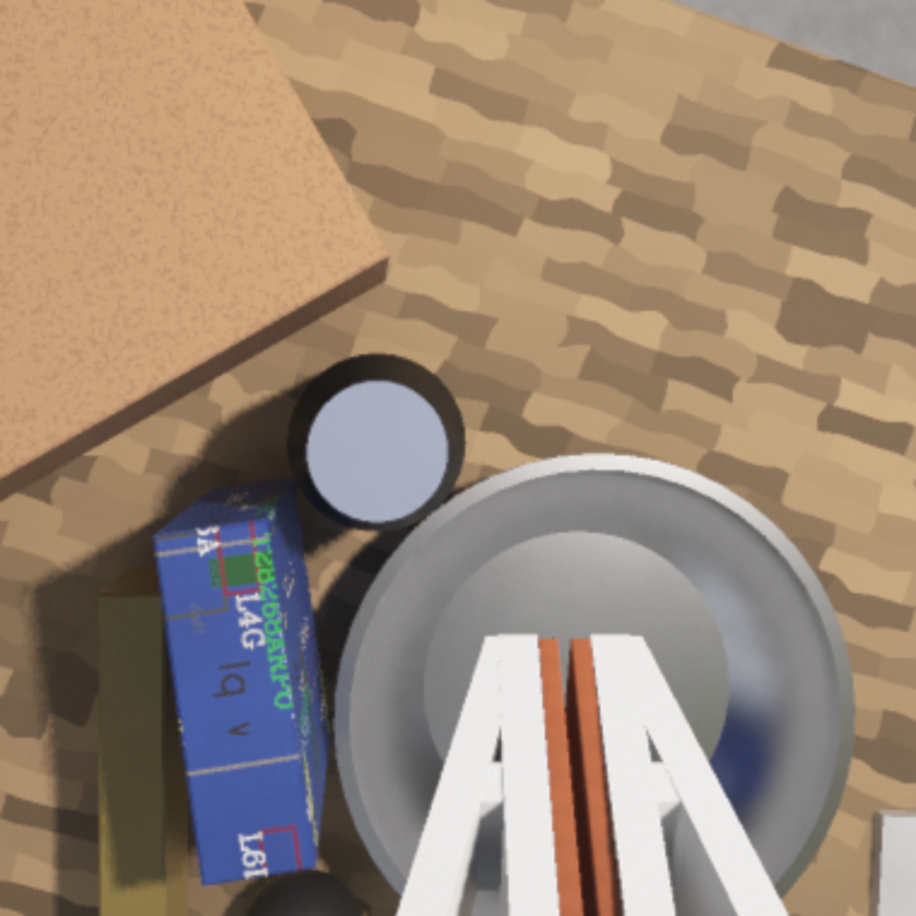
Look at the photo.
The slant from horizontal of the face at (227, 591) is 0°.
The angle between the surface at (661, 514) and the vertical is 42°.
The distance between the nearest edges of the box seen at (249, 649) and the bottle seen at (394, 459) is 0.6 centimetres.
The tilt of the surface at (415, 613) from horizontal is 43°.
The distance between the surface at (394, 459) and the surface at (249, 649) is 5.1 centimetres.
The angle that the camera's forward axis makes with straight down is 6°.
